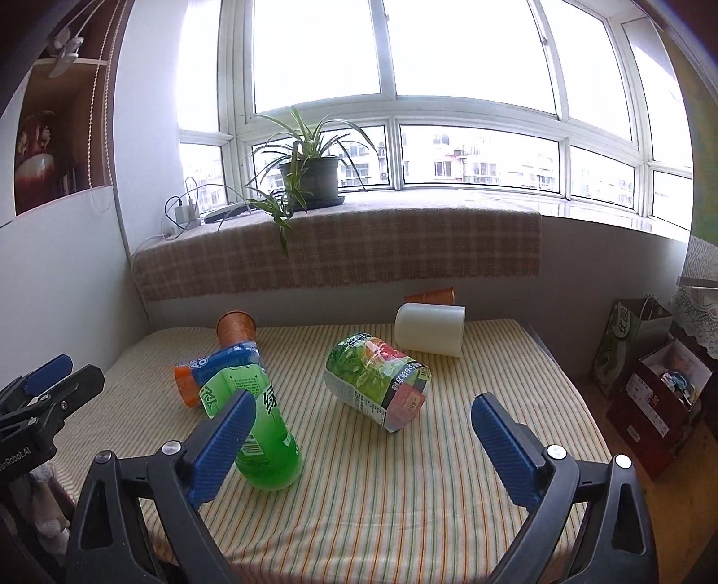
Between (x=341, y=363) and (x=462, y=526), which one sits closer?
(x=462, y=526)

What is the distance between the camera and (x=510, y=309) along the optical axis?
513 millimetres

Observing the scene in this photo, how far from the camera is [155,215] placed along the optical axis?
0.593 meters

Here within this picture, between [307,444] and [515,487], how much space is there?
0.835 ft

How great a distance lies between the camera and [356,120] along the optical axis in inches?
38.69

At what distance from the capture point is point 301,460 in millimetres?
243

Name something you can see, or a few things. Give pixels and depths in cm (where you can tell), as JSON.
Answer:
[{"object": "green-and-red printed cup", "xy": [377, 382], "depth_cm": 26.1}, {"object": "bright green tea cup", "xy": [260, 431], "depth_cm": 19.2}, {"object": "white cup", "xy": [430, 329], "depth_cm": 37.1}, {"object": "orange-and-blue cup", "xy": [208, 373]}]

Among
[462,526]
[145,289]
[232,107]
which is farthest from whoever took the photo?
[232,107]

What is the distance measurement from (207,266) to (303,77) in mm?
1036

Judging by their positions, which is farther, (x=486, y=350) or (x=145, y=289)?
(x=145, y=289)

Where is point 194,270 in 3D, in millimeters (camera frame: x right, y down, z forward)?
(-361, -90, 520)

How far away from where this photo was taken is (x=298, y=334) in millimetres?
484

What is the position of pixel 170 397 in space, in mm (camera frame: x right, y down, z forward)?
(-295, 132, 340)

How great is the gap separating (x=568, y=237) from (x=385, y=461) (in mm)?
538

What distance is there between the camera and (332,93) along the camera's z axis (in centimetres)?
93.8

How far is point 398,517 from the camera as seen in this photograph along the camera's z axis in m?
0.194

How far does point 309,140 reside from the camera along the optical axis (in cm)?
55.0

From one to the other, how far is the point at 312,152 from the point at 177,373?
501 mm
